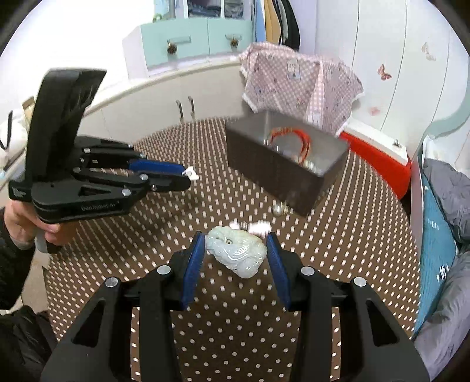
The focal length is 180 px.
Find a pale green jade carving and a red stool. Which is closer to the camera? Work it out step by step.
Pale green jade carving: at (236, 251), depth ≈ 11.3 cm
Red stool: at (379, 155), depth ≈ 94.0 cm
Depths: 11.3 < 94.0
Closer to the camera: pale green jade carving
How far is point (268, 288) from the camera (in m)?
0.15
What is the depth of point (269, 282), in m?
0.15
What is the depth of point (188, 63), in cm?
75.6
